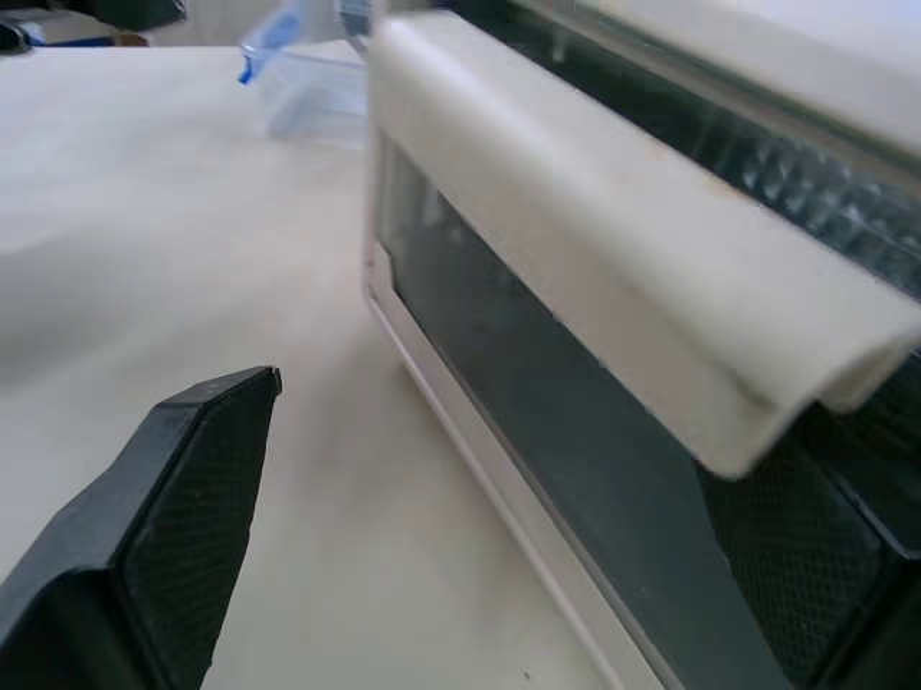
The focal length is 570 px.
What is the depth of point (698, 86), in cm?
9.4
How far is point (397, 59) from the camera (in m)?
0.120
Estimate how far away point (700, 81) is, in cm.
9.4
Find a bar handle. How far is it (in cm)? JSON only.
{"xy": [633, 245], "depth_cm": 7.3}
